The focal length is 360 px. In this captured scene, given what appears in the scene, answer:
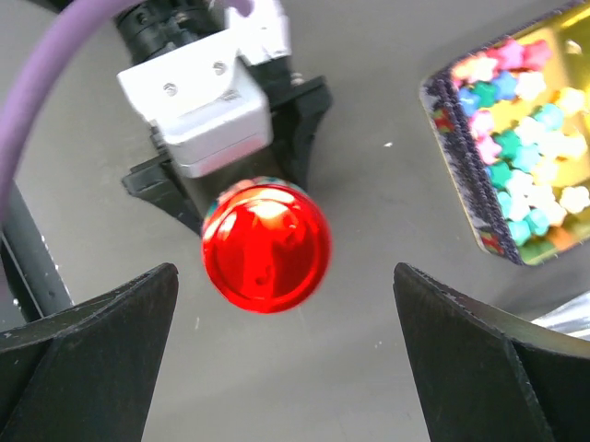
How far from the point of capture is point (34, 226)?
29.7 cm

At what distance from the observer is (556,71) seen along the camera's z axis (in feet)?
1.01

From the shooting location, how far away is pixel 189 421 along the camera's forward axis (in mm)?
331

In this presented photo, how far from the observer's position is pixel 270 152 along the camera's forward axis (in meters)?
0.30

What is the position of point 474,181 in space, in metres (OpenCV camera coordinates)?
(0.141, -0.033, 0.283)

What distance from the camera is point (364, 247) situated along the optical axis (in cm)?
32.2

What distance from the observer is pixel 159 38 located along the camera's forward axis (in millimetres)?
194

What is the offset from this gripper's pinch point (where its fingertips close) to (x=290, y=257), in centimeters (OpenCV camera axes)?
(0.2, -0.4, 2.8)

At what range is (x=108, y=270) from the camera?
30.4cm

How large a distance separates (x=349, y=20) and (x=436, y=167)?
14.3cm

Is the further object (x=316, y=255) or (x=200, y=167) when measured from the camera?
(x=316, y=255)

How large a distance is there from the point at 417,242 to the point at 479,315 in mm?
238

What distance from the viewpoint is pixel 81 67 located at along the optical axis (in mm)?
280

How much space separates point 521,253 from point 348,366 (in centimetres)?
18.3

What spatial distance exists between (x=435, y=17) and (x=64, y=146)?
32.2 cm

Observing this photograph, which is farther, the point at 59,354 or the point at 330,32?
the point at 330,32

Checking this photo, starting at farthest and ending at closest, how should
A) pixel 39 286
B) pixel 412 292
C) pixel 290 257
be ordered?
pixel 39 286 → pixel 290 257 → pixel 412 292

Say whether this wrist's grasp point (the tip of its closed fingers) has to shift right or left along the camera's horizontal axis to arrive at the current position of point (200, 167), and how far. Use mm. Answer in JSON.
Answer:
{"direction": "left", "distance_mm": 34}

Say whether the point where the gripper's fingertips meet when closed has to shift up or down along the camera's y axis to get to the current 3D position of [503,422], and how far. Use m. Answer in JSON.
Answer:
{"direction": "down", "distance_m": 0.020}

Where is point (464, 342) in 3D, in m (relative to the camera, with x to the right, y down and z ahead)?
(0.042, 0.029, 0.089)

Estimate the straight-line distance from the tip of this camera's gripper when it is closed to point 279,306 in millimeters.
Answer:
36

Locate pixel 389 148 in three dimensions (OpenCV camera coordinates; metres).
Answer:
(0.081, -0.065, 0.311)

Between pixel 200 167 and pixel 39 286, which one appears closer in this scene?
pixel 200 167

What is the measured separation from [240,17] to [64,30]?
6.0 cm

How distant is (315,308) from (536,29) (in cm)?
30.3

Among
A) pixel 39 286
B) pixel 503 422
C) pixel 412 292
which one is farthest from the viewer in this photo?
pixel 39 286

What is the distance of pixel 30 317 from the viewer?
1.003 feet
